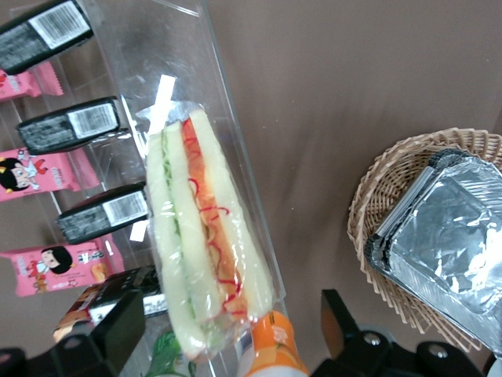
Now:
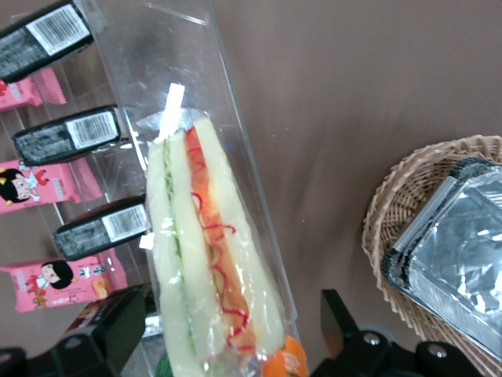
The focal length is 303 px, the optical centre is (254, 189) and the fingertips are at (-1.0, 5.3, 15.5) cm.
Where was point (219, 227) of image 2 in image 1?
[214, 209]
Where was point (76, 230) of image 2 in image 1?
[78, 215]
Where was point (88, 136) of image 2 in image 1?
[89, 126]
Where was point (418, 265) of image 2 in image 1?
[399, 250]
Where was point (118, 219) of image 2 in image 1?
[118, 205]
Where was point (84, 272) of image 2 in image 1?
[82, 257]
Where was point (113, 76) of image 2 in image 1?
[113, 70]
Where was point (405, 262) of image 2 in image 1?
[386, 246]
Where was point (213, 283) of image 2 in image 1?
[210, 257]
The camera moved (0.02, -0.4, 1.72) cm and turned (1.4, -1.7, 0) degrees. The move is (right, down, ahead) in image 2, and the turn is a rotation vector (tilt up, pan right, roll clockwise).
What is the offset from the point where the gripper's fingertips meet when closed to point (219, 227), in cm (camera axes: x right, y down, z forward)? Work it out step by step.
Match in image 1: (214, 209)
Lens distortion: small
Corrected for the turn = (214, 209) rotated by (-1.4, 1.7, 0) degrees = (223, 216)
Disparity in y = 216 - 227 = -11 px
Pixels from centre = 216 - 189 = 27 px
Depth = (focal length * move down - pixels from centre * move ahead) / disparity = (303 * (-0.4) - 27 * 1.72) / (-11) = (-121.2 - 46.44) / (-11) = -167.64 / (-11) = 15.2 cm
Right of the camera = (x - centre x) * depth / focal length = (219 - 254) * 15.2 / 303 = -1.8 cm
Down from the camera = (y - centre y) * depth / focal length = (227 - 189) * 15.2 / 303 = 1.9 cm
From the fingertips = (right, down, depth) - fingertips = (-1.8, 1.9, 15.2) - (-1.0, 5.3, 15.5) = (-0.8, -3.4, -0.3) cm
Between the fingers? no
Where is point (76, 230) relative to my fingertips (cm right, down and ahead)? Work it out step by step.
Match in image 1: (78, 215)
Lens distortion: small
Corrected for the turn = (78, 215) rotated by (-1.4, 1.7, 0) degrees = (89, 222)
Disparity in x = 89 - 76 = 13 px
Pixels from centre = 89 - 254 = -165 px
Depth = (focal length * move right - pixels from centre * move ahead) / disparity = (303 * 0.02 - (-165) * 1.72) / 13 = (6.06 - (-283.8)) / 13 = 289.86 / 13 = 22.3 cm
Right of the camera = (x - centre x) * depth / focal length = (76 - 254) * 22.3 / 303 = -13.1 cm
Down from the camera = (y - centre y) * depth / focal length = (230 - 189) * 22.3 / 303 = 3.0 cm
From the fingertips = (right, down, depth) - fingertips = (-13.1, 3.0, 22.3) - (-1.0, 5.3, 15.5) = (-12.1, -2.3, 6.8) cm
Between the fingers? no
